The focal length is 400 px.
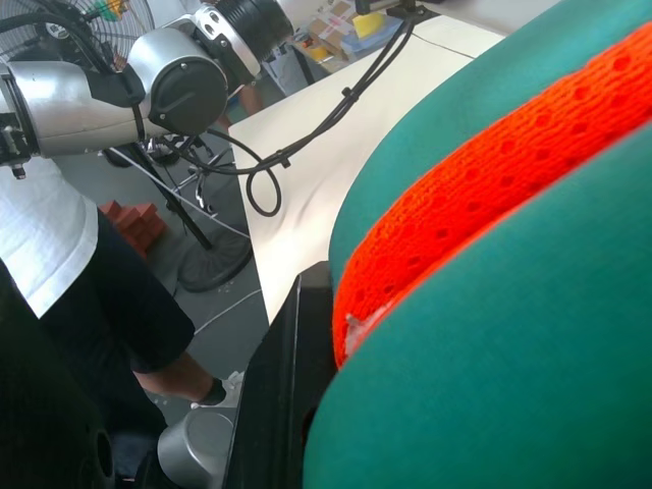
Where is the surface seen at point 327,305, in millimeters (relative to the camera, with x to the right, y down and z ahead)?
(1, 11, 69)

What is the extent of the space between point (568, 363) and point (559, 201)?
1.8 cm

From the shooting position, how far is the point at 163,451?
16.20 inches

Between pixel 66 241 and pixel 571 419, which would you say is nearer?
pixel 571 419

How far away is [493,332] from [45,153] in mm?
321

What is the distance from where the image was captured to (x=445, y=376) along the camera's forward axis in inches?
1.87

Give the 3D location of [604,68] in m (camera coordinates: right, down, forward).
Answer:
(0.036, -0.022, 0.051)

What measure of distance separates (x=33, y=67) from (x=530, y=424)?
33.1 centimetres

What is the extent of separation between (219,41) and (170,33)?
3.5 centimetres

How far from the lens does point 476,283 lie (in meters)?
0.049

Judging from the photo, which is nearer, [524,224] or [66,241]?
[524,224]

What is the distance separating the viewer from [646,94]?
1.90 inches

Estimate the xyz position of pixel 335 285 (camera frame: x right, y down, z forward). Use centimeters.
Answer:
(0.3, 0.7, 7.1)

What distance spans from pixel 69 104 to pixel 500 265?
0.997ft

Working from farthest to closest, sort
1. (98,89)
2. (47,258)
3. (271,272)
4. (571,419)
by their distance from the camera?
(47,258), (271,272), (98,89), (571,419)

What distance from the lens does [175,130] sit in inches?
11.73

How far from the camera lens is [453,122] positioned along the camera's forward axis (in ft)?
0.220

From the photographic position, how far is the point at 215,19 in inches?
11.39

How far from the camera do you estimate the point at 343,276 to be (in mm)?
65

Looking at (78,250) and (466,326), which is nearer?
(466,326)

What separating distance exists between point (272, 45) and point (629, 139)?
30.8cm

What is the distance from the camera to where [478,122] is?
0.064m

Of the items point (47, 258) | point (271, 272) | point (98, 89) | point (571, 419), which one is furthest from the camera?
point (47, 258)
